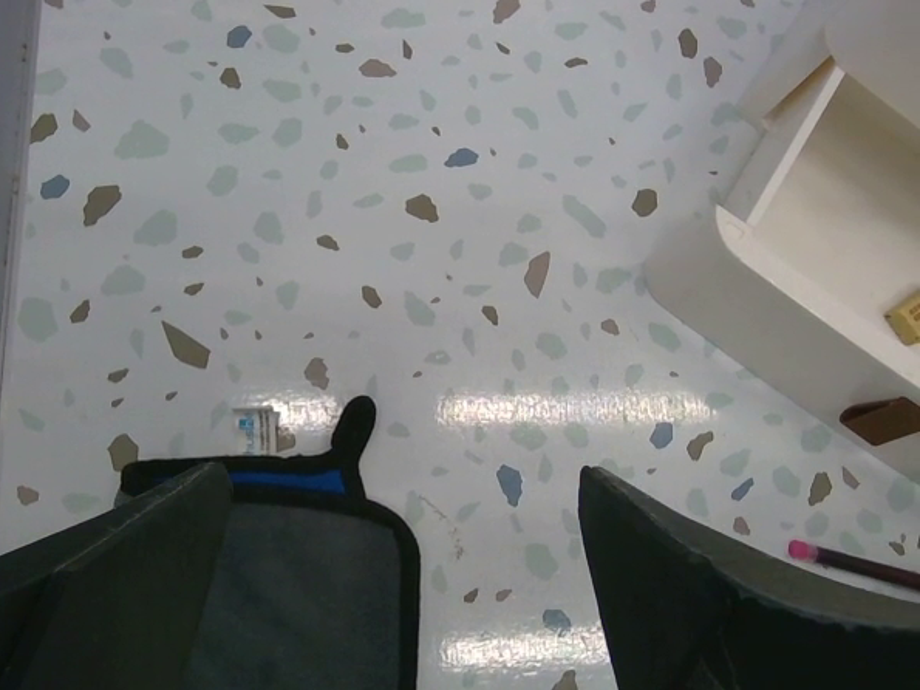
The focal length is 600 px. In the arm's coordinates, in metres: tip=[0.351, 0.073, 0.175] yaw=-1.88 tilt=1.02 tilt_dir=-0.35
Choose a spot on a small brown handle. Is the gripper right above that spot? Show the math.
Small brown handle: pixel (883, 421)
Going straight down, the gripper lands at: (391, 480)
Error right in the picture ~ 0.240 m
Error up in the picture ~ 0.028 m
Picture right, in the arm's axes = (cos(yaw), sin(yaw)) = (cos(-1.88), sin(-1.88)) = (-0.304, -0.953)
Picture up, in the arm's axes = (-sin(yaw), cos(yaw)) = (0.953, -0.304)
Move = error right * picture right + error up * picture up = 0.240 * (-0.304, -0.953) + 0.028 * (0.953, -0.304) = (-0.046, -0.237) m
Target = tip + move = (0.351, 0.073) + (-0.046, -0.237) = (0.305, -0.164) m
Distance to move = sqrt((-0.046)**2 + (-0.237)**2) = 0.241 m
Lined up (within 0.02 m)? 0.241 >= 0.02, so no
